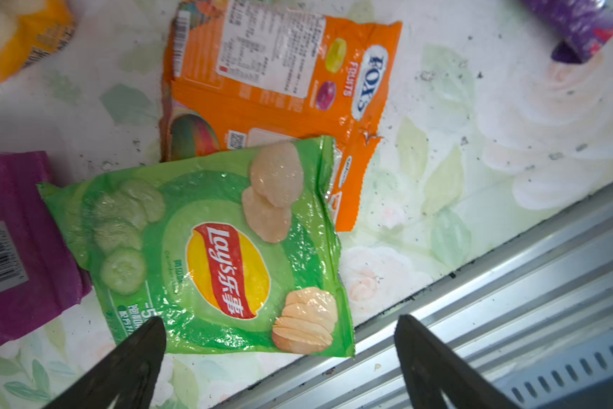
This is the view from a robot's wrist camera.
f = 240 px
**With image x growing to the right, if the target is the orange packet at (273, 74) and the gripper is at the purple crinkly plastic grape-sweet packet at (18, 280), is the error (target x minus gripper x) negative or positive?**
positive

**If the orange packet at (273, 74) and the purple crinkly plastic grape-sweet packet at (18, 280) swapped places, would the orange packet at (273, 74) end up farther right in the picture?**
no

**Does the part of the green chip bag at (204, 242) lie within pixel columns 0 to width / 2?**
yes

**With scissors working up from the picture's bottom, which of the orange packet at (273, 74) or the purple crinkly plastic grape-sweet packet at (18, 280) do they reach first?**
the purple crinkly plastic grape-sweet packet

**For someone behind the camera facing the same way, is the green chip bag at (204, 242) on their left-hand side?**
yes

